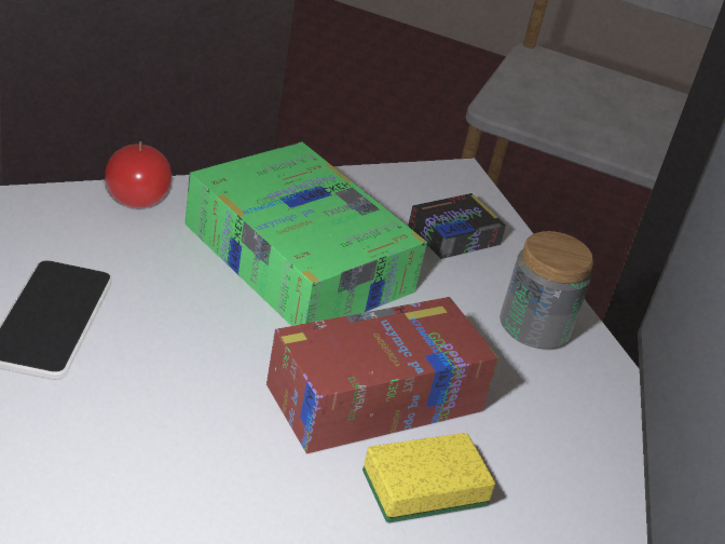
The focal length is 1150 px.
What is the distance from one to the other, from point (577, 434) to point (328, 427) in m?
0.245

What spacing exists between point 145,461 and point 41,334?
175 mm

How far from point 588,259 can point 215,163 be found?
1.635 metres

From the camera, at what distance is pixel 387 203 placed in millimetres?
1328

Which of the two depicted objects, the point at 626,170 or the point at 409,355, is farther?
the point at 626,170

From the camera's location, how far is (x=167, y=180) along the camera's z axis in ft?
3.999

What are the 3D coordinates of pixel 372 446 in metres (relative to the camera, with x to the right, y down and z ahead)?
(0.009, 0.147, 0.970)

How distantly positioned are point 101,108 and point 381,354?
1609 millimetres

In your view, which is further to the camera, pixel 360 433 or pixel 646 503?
pixel 360 433

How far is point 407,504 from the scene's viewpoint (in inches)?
36.85

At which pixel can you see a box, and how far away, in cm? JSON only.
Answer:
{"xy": [379, 372], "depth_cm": 98.7}

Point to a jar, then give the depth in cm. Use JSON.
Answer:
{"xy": [547, 289], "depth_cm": 111.0}

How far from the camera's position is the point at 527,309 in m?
1.132

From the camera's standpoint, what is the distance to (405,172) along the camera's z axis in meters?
1.389

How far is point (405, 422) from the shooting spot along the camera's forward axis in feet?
3.367

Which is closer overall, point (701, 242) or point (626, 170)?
point (701, 242)

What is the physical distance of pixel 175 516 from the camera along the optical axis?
0.913m

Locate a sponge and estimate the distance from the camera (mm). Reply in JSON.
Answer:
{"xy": [427, 477], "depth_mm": 952}

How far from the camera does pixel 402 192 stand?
135.2cm

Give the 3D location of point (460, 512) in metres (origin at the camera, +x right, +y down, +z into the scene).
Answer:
(0.082, 0.202, 0.967)
